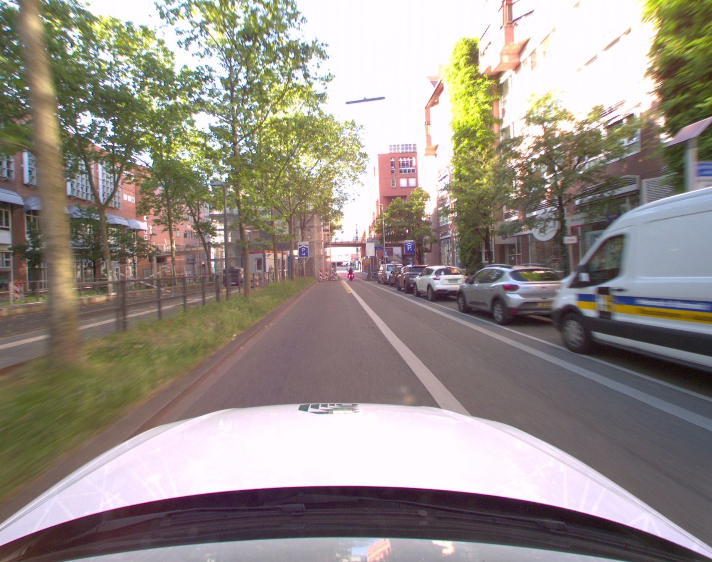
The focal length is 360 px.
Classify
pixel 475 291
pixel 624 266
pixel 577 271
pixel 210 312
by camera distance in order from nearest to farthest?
pixel 624 266 < pixel 577 271 < pixel 210 312 < pixel 475 291

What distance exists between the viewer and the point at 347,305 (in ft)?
50.1

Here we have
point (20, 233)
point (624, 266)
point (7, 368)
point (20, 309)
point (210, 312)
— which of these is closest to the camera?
point (7, 368)

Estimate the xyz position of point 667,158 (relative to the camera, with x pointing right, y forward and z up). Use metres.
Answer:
(9.69, 12.22, 3.83)

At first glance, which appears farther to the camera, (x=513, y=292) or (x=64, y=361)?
(x=513, y=292)

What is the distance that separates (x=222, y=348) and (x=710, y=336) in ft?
21.9

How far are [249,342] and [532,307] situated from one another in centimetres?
688

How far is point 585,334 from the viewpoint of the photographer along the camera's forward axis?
652 centimetres

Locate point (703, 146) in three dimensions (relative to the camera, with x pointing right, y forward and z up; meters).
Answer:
(9.50, 10.81, 3.68)

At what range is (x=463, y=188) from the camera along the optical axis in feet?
82.3

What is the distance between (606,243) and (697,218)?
4.94 feet

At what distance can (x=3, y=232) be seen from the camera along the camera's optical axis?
28.5m

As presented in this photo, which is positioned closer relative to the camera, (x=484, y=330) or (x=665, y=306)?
(x=665, y=306)

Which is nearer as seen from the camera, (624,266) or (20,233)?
(624,266)

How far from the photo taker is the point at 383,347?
7114 millimetres

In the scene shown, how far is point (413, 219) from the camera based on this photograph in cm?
4210

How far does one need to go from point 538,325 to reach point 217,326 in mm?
7778

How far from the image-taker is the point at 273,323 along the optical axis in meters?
10.2

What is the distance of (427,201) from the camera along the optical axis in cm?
4615

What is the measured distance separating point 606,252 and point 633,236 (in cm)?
57

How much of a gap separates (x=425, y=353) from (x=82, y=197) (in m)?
47.5

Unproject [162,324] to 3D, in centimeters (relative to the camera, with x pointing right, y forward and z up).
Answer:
(-442, 786, -97)

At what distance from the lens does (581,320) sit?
6562mm
